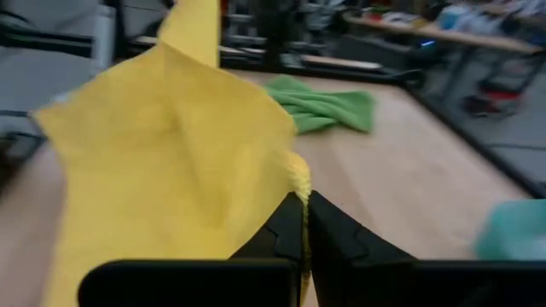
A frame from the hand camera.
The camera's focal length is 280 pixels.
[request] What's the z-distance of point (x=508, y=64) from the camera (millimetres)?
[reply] About 3001 millimetres.
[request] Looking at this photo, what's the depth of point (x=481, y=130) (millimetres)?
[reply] About 2696 millimetres.
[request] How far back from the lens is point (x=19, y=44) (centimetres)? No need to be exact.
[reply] About 59 centimetres.
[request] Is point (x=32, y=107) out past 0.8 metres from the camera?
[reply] No.
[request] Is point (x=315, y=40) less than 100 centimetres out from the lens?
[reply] No.
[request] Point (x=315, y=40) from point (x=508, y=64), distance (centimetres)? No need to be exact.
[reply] About 231 centimetres.
